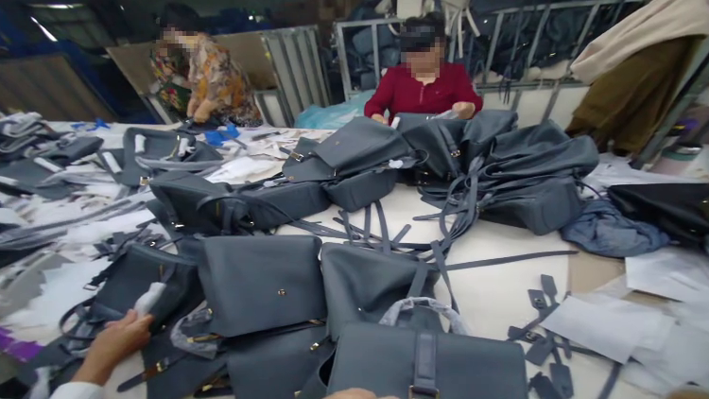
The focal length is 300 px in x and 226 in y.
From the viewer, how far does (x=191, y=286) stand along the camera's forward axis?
2.212 ft

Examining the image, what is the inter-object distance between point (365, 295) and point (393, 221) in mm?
409

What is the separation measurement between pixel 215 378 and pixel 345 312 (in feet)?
0.976

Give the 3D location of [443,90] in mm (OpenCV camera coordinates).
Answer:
(424, -672, 1508)

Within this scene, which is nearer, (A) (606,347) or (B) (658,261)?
(A) (606,347)

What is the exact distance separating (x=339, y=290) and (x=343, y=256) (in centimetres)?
9.3

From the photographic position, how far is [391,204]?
101.1 cm

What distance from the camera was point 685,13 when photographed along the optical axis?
736 mm

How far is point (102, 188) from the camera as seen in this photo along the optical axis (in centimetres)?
137.4

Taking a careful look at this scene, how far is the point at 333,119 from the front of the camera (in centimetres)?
210.4

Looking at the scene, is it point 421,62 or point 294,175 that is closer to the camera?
point 294,175

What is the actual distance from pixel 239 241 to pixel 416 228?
0.488 meters

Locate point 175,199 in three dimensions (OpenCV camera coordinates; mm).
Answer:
(-459, 6, 784)

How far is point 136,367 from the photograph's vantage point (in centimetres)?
56.2

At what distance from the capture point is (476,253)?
0.731m

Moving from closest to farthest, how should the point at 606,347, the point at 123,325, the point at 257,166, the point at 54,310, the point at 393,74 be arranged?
the point at 606,347 → the point at 123,325 → the point at 54,310 → the point at 257,166 → the point at 393,74

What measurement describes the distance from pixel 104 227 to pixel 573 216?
4.755 ft

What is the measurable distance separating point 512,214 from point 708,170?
957mm

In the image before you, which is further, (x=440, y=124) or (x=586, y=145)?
(x=440, y=124)

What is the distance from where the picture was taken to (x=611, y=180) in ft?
3.103

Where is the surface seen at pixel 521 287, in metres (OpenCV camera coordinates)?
(0.384, 0.268, 0.640)

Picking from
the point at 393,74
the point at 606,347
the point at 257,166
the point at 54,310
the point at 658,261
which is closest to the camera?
the point at 606,347

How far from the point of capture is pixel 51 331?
71.0 cm
